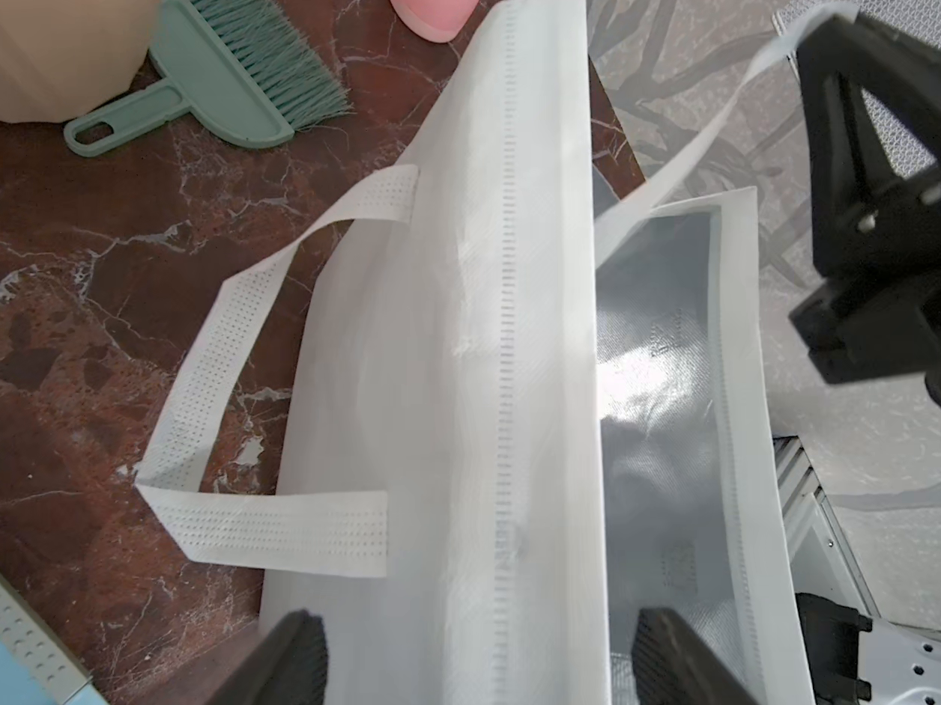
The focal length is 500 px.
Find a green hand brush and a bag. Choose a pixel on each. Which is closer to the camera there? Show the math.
Green hand brush: at (240, 67), depth: about 38.6 cm
Bag: at (430, 526), depth: about 14.2 cm
Depths: 14.2 < 38.6
Closer: bag
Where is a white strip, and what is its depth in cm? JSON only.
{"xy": [305, 532], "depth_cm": 17.8}
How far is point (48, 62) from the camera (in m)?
0.265
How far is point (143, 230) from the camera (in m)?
0.336
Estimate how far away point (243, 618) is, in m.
0.319
